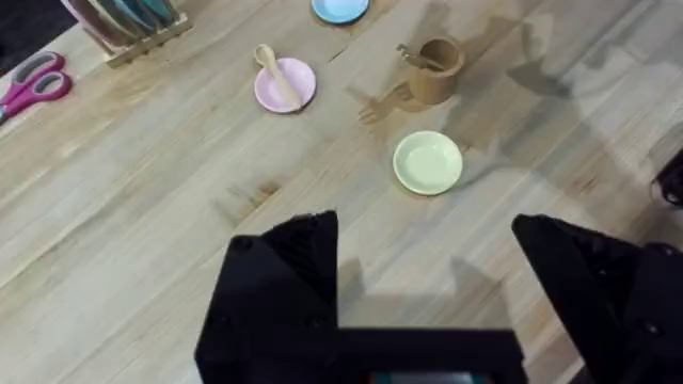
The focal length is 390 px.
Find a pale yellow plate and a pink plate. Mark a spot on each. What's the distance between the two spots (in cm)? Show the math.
Pale yellow plate: at (428, 158), depth ≈ 46.0 cm
Pink plate: at (297, 73), depth ≈ 50.5 cm
Offset across the image ≈ 19.7 cm
Depth offset = 50.5 - 46.0 = 4.5 cm
Total distance = √(offset across the image² + depth offset²) = √(19.7² + 4.5²) = 20.2 cm
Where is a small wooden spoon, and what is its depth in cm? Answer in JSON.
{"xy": [264, 54], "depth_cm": 51.4}
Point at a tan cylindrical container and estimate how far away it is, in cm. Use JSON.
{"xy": [430, 83], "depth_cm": 43.9}
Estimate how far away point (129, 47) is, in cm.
52.6
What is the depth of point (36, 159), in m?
0.505
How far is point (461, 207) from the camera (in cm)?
44.5
